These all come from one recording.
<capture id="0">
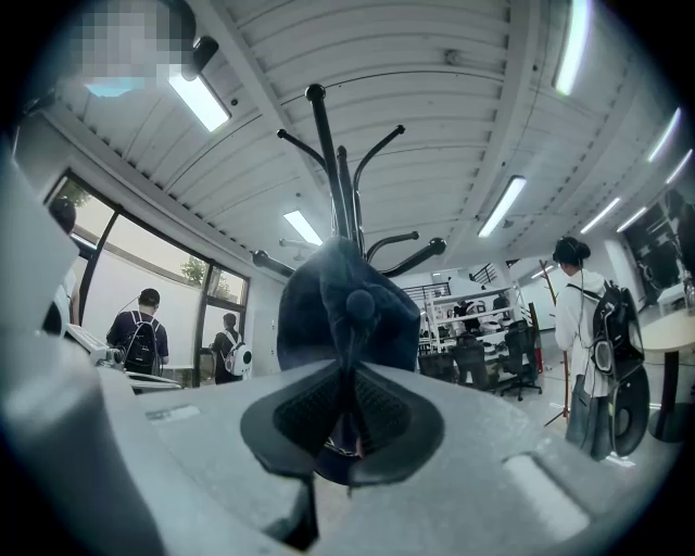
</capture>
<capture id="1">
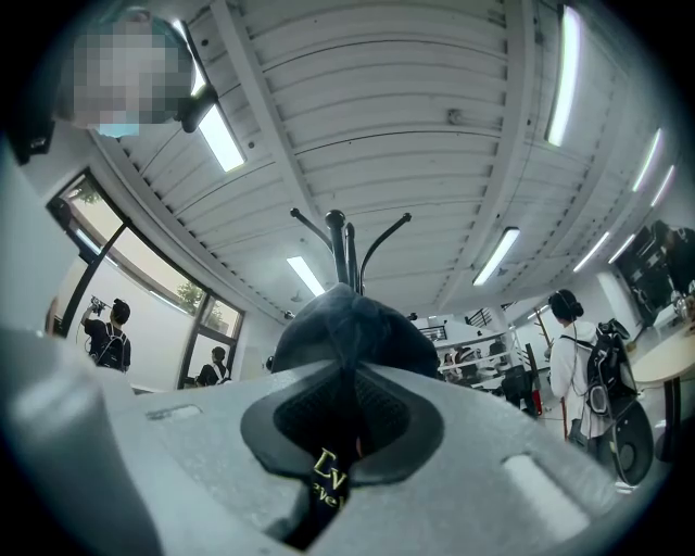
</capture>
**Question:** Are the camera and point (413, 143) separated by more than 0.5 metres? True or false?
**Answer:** true

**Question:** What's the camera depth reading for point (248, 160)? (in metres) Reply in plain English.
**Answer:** It's roughly 1.11 metres from the lens.

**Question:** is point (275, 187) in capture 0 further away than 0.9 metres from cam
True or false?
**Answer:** true

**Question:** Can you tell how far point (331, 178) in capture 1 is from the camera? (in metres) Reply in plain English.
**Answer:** Close to 1.34 metres.

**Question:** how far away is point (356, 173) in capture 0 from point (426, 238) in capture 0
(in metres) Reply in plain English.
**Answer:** Straight line: 2.83 metres.

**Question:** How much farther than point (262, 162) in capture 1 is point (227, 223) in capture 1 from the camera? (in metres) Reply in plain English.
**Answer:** I'd say 0.51 metres.

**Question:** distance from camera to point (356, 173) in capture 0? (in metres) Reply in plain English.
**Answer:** About 0.30 metres.

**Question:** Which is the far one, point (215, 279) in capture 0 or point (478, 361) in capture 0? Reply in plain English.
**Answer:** Farther: point (215, 279) in capture 0

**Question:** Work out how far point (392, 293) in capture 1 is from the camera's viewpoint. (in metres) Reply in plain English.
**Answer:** The camera is 3.08 metres from point (392, 293) in capture 1.

